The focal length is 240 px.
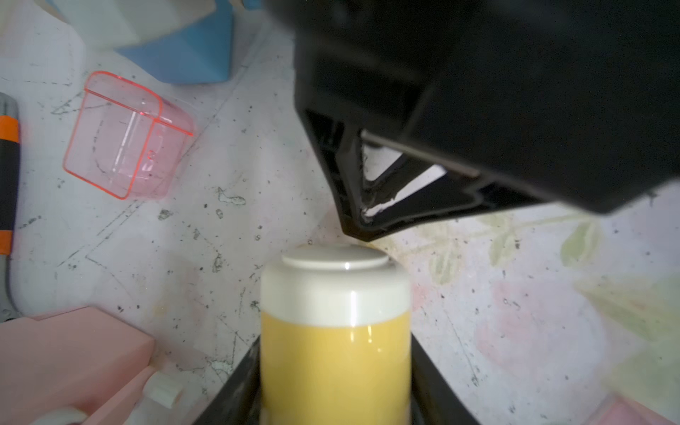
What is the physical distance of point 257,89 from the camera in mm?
163

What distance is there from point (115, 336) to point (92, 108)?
0.155 meters

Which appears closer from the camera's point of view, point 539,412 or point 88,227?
point 539,412

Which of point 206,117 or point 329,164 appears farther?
point 206,117

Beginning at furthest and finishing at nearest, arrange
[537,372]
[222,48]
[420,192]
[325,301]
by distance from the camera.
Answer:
[222,48] → [537,372] → [420,192] → [325,301]

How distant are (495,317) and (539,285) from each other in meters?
0.029

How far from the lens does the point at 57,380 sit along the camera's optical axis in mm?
106

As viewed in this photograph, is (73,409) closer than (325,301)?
No

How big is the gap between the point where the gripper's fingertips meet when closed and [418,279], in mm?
68

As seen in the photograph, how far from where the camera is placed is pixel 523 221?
0.447 feet

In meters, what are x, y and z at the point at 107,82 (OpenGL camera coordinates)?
(-0.171, 0.087, -0.178)

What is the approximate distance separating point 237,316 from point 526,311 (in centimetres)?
17.0

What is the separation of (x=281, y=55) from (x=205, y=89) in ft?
0.192

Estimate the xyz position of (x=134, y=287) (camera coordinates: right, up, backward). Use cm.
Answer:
(-13.7, -5.2, -16.3)

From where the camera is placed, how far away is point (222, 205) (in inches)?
6.28

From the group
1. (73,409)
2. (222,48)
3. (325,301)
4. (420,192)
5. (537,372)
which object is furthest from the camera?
(222,48)

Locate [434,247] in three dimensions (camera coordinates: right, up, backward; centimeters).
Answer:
(5.8, -2.3, -14.1)

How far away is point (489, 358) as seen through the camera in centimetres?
13.3

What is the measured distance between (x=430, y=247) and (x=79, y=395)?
7.47 inches

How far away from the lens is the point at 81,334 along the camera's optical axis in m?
0.135

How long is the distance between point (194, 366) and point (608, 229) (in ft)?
0.843

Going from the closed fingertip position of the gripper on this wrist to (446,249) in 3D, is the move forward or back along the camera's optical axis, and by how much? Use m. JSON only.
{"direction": "forward", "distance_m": 0.045}

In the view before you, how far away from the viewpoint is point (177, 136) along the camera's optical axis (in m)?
0.168

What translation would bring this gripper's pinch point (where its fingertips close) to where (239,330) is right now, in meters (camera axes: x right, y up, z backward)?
(-0.061, -0.024, -0.056)

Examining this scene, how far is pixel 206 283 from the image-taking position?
6.16 inches

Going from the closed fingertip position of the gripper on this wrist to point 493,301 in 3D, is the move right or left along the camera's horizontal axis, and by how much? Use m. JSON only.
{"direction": "right", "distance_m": 0.090}

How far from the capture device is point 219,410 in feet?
0.195
